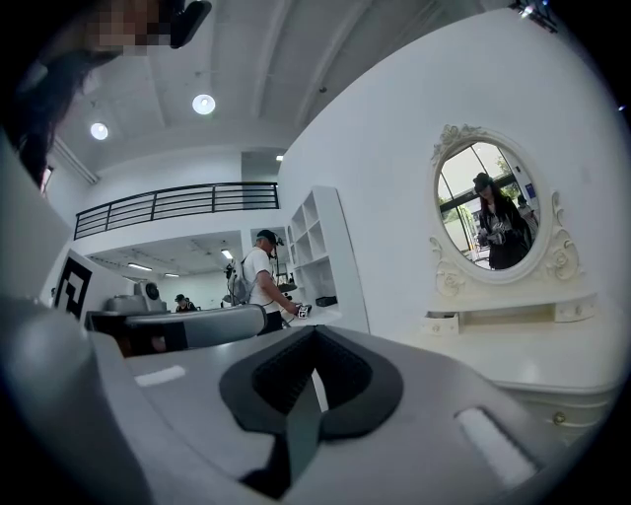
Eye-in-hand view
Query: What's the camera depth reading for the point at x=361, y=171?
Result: 105.2 cm.
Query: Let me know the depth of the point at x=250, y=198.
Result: 336.9 cm.
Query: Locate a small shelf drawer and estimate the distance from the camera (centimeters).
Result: x=440, y=324, 48.9 cm
